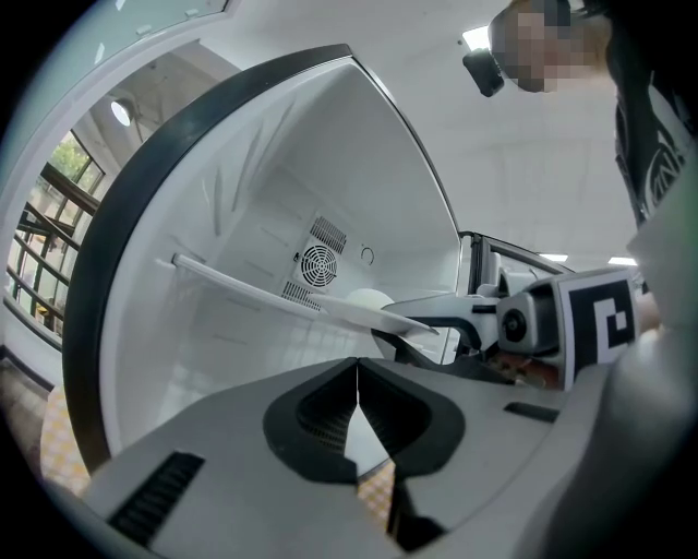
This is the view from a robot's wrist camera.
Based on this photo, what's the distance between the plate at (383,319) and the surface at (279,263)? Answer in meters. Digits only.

0.212

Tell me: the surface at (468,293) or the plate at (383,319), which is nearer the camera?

plate at (383,319)

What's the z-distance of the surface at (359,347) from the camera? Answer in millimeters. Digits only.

385

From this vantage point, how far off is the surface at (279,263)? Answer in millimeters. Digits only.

269

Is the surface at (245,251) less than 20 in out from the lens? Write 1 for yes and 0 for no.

1

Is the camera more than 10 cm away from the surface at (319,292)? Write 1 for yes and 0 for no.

1

